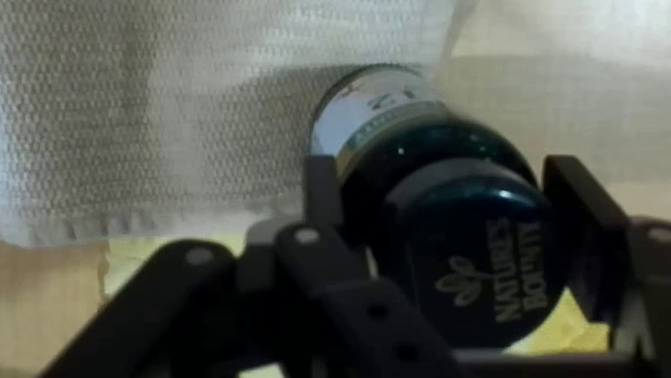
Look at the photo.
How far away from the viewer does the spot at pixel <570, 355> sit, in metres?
0.102 metres

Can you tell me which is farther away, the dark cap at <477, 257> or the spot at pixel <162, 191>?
the spot at pixel <162, 191>

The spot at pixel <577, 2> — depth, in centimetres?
24.1 centimetres

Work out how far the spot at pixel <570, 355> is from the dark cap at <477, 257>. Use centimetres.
4.3 centimetres

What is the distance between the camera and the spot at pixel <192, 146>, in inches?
9.3 inches

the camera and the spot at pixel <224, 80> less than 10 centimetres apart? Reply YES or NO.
NO

